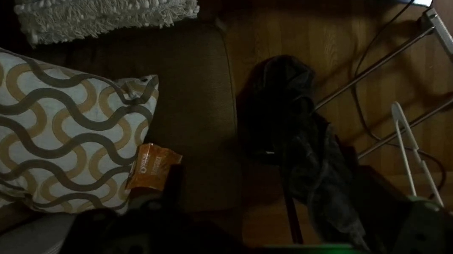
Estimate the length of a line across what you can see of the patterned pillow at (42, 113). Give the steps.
True size ≈ 37.3 cm
Opposite edges: (22, 201), (54, 65)
Size in pixels = √((54 − 22)² + (201 − 65)²) = 140 px
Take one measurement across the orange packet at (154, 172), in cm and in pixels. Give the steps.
True size ≈ 12.3 cm
Opposite edges: (149, 188), (162, 147)
Size in pixels = √((162 − 149)² + (188 − 147)²) = 43 px
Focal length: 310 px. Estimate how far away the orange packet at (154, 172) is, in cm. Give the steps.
Depth = focal length × true size / size in pixels = 310 × 12.3 / 43 = 88.7 cm
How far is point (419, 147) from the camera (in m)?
1.229
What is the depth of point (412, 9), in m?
1.103
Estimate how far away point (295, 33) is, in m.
1.176
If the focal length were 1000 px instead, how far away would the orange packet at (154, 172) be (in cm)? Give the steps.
Depth = focal length × true size / size in pixels = 1000 × 12.3 / 43 = 286.0 cm
